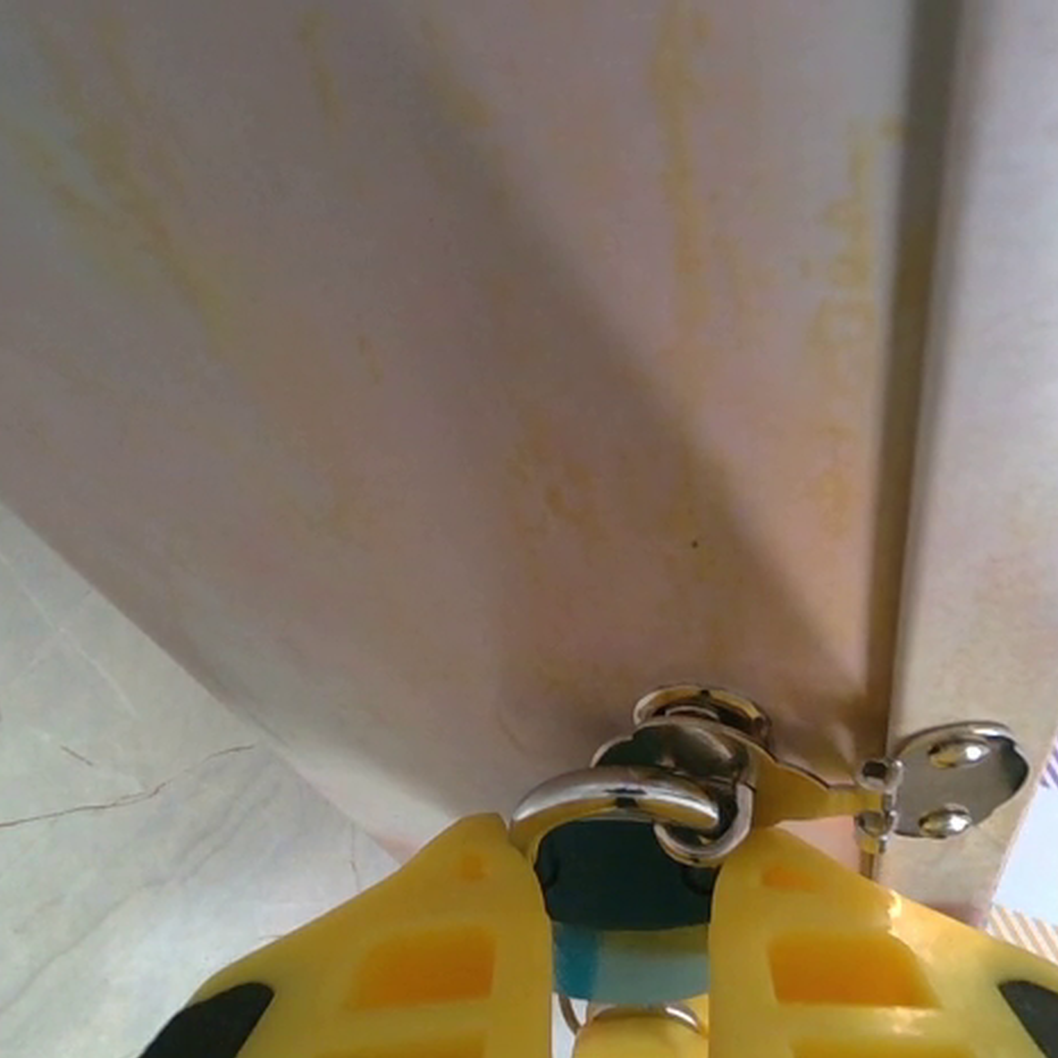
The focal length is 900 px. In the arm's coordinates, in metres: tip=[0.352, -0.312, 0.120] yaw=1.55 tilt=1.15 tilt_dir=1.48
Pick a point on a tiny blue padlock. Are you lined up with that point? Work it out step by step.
Tiny blue padlock: at (630, 927)
Spot straight below the gripper: (10, 659)
Gap right in the picture ≈ -0.006 m (as if seen from straight overhead; perspective puts the point's pixel right of the landing spot)
Gap up in the picture ≈ 0.001 m
Picture right, in the arm's axes = (cos(yaw), sin(yaw)) = (cos(1.55), sin(1.55)) = (0.021, 1.000)
Picture up, in the arm's axes = (-sin(yaw), cos(yaw)) = (-1.000, 0.021)
Move = gap right × picture right + gap up × picture up = -0.006 × (0.021, 1.000) + 0.001 × (-1.000, 0.021) = (-0.001, -0.006) m
Goal = tip + move = (0.352, -0.312) + (-0.001, -0.006) = (0.351, -0.318) m
Distance to move = √((-0.001)² + (-0.006)²) = 0.006 m
Lined up (within 0.02 m)? 0.006 < 0.02, so yes
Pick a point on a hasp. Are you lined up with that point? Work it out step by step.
Hasp: at (947, 773)
Spot straight below the gripper: (10, 659)
Gap right in the picture ≈ 0.005 m
Gap up in the picture ≈ 0.022 m (as if seen from straight overhead; perspective puts the point's pixel below the landing spot)
Picture right, in the arm's axes = (cos(yaw), sin(yaw)) = (cos(1.55), sin(1.55)) = (0.021, 1.000)
Picture up, in the arm's axes = (-sin(yaw), cos(yaw)) = (-1.000, 0.021)
Move = gap right × picture right + gap up × picture up = 0.005 × (0.021, 1.000) + 0.022 × (-1.000, 0.021) = (-0.022, 0.005) m
Goal = tip + move = (0.352, -0.312) + (-0.022, 0.005) = (0.330, -0.307) m
Distance to move = √((-0.022)² + 0.005²) = 0.023 m
Lined up (within 0.02 m)? 0.023 ≥ 0.02, so no
